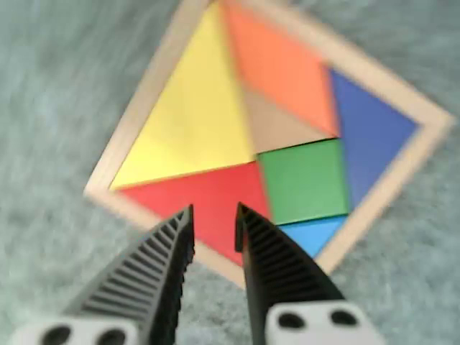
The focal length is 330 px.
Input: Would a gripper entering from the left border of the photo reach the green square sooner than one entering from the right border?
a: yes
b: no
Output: b
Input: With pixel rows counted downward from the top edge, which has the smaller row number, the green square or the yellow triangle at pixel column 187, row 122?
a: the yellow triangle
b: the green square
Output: a
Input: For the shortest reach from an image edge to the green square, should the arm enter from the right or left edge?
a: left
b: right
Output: b
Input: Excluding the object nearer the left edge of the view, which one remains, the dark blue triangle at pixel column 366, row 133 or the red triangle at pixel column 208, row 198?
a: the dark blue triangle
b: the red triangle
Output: a
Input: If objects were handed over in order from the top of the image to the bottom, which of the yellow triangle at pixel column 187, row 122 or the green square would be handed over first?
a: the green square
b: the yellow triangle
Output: b
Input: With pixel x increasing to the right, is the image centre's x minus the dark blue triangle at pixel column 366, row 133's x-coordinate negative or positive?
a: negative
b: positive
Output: a
